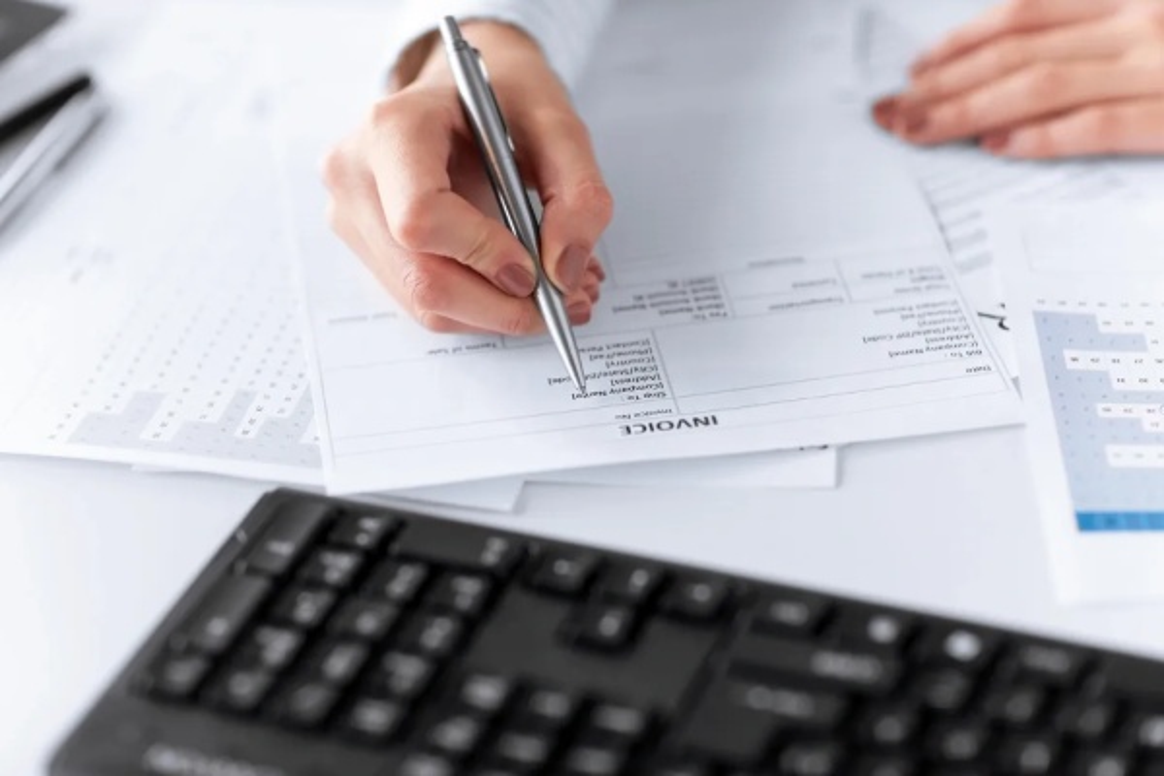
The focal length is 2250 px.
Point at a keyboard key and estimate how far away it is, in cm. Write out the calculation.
Pixel: (819, 664)
Edge pixels: (734, 648), (899, 678)
Size in the image = √((899 - 734)² + (678 - 648)²) = 168 px
Physical size ≈ 4.3 cm
Depth = focal length × physical size / size in the image = 2250 × 4.3 / 168 = 57.6 cm
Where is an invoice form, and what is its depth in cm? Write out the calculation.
Pixel: (674, 324)
Edge pixels: (319, 383), (947, 266)
Size in the image = √((947 - 319)² + (383 - 266)²) = 639 px
Physical size ≈ 20.8 cm
Depth = focal length × physical size / size in the image = 2250 × 20.8 / 639 = 73.2 cm
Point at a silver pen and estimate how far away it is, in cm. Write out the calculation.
Pixel: (507, 187)
Edge pixels: (449, 16), (584, 392)
Size in the image = √((584 - 449)² + (392 - 16)²) = 400 px
Physical size ≈ 13.1 cm
Depth = focal length × physical size / size in the image = 2250 × 13.1 / 400 = 73.7 cm
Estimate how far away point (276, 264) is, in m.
0.79
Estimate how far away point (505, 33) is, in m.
0.83
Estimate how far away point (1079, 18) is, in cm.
87.4
